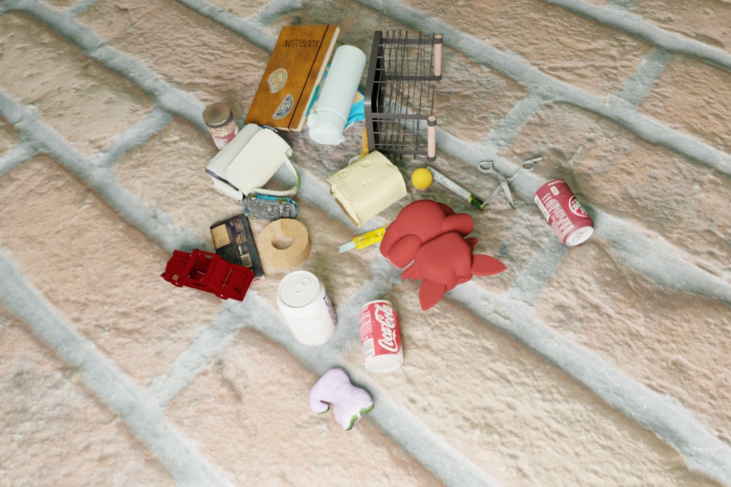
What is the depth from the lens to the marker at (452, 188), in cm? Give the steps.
Edges: (427, 168), (485, 206)
Real size parallel to the image plane ≈ 13.1 cm
Size in the image = √((485 - 427)² + (206 - 168)²) = 69 px
Focal length ≈ 660 px
Distance = focal length · real size / size in the image = 660 · 13.1 / 69 = 125.3 cm
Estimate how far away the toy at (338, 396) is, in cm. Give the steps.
Edges: (317, 381), (359, 419)
Real size parallel to the image plane ≈ 8.9 cm
Size in the image = √((359 - 317)² + (419 - 381)²) = 57 px
Distance = focal length · real size / size in the image = 660 · 8.9 / 57 = 103.1 cm
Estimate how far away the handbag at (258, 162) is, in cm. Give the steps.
Edges: (205, 169), (296, 169)
Real size parallel to the image plane ≈ 17.7 cm
Size in the image = 296 - 205 = 91 px
Distance = focal length · real size / size in the image = 660 · 17.7 / 91 = 128.4 cm
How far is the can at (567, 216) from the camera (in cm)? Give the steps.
Edges: (544, 183), (584, 241)
Real size parallel to the image plane ≈ 12.3 cm
Size in the image = √((584 - 544)² + (241 - 183)²) = 70 px
Distance = focal length · real size / size in the image = 660 · 12.3 / 70 = 116.0 cm
